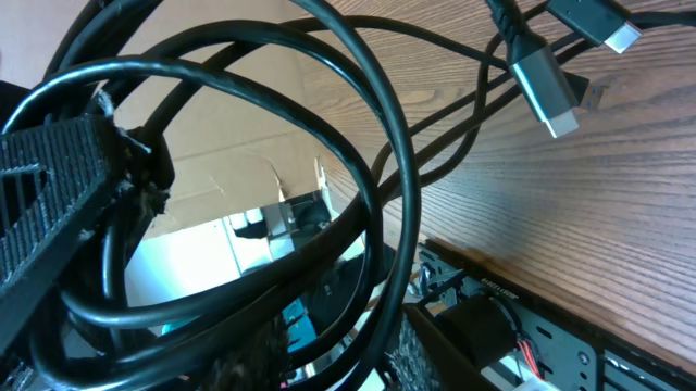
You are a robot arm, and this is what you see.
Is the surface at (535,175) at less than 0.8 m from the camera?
yes
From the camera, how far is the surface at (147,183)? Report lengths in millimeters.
Maybe 77 mm.
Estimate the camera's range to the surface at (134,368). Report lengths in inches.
About 2.8 in from the camera.
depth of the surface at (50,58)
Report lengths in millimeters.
That's 602 mm.
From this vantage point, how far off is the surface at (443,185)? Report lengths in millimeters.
That's 434 mm.
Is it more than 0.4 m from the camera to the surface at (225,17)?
yes
